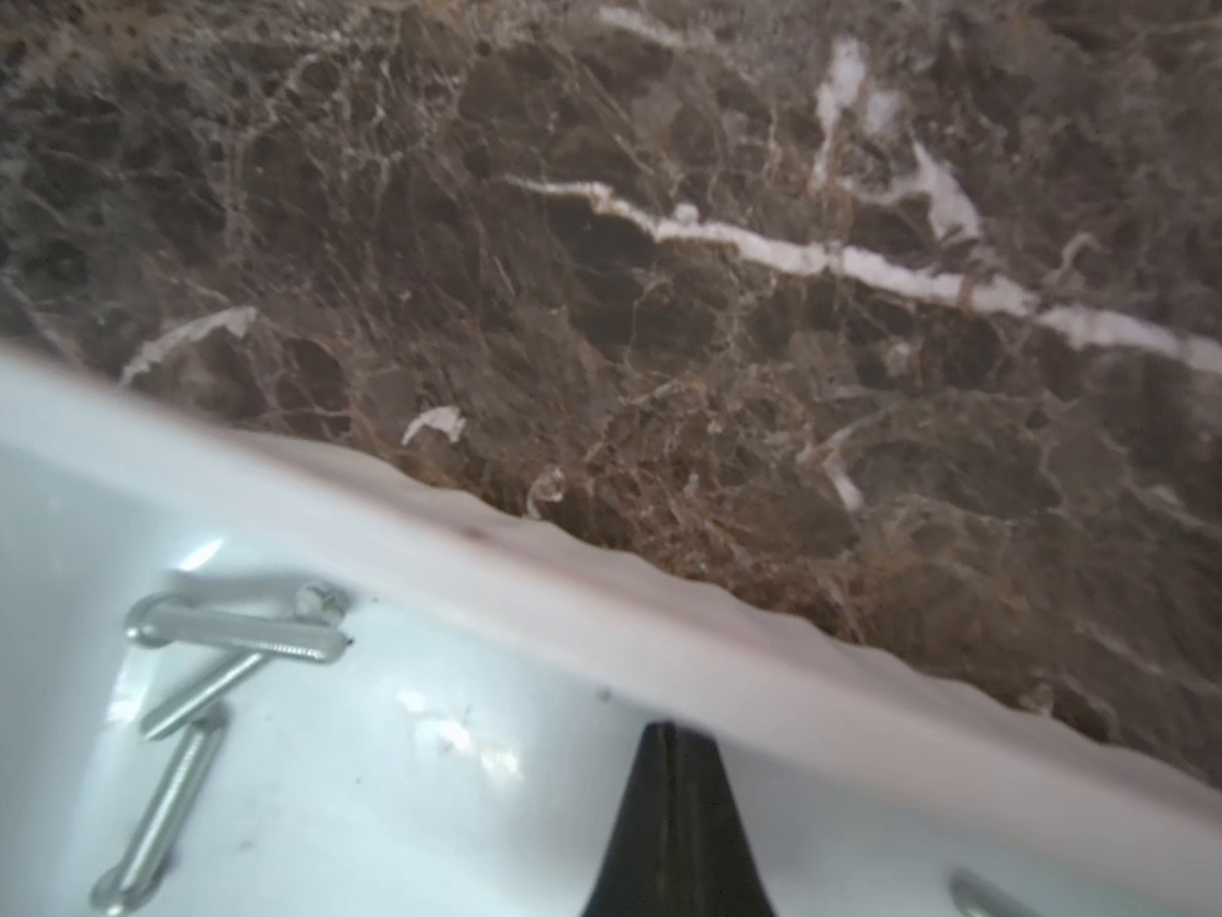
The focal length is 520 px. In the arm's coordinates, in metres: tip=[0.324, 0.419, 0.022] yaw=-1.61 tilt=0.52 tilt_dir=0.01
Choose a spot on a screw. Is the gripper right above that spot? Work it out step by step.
Screw: pixel (125, 886)
Spot straight below the gripper: (670, 739)
Offset right in the picture ≈ -0.102 m
Offset up in the picture ≈ -0.025 m
Picture right, in the arm's axes = (cos(yaw), sin(yaw)) = (cos(-1.61), sin(-1.61)) = (-0.039, -0.999)
Picture up, in the arm's axes = (-sin(yaw), cos(yaw)) = (0.999, -0.039)
Move = offset right × picture right + offset up × picture up = -0.102 × (-0.039, -0.999) + (-0.025) × (0.999, -0.039) = (-0.021, 0.103) m
Goal = tip + move = (0.324, 0.419) + (-0.021, 0.103) = (0.303, 0.522) m
Length of the move = √((-0.021)² + 0.103²) = 0.105 m
Lined up (within 0.02 m)? 0.105 ≥ 0.02, so no
